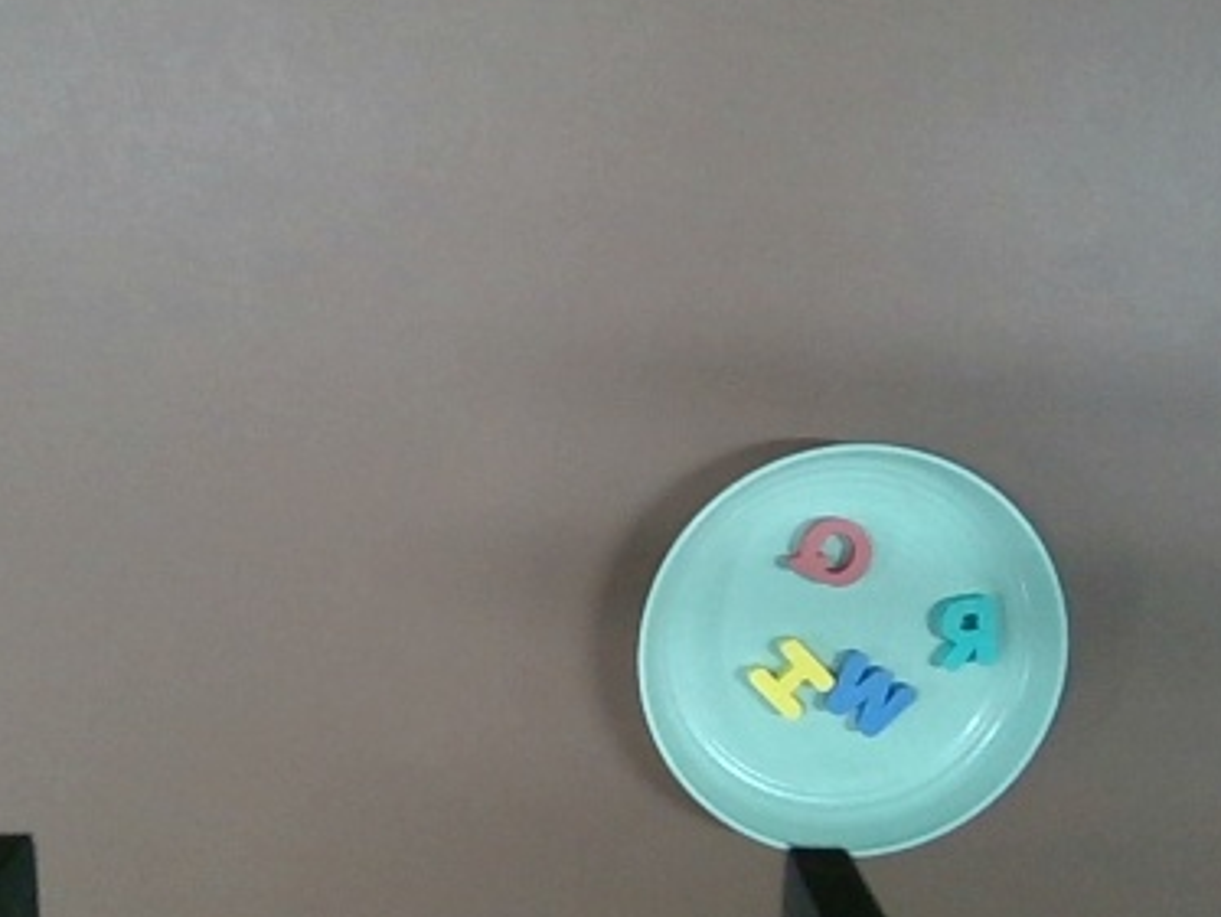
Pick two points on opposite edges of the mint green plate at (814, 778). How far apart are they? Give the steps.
True span ≈ 19.7 cm
Edges: (641, 649), (1065, 649)
Span in pixels = 1065 - 641 = 424 px
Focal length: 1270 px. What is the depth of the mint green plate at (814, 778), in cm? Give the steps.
Depth = focal length · true span / span in pixels = 1270 · 19.7 / 424 = 59.0 cm
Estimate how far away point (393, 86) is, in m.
0.569
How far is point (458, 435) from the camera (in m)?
0.594
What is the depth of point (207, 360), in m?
0.588
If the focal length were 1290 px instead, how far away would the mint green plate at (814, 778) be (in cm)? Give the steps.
Depth = focal length · true span / span in pixels = 1290 · 19.7 / 424 = 59.9 cm
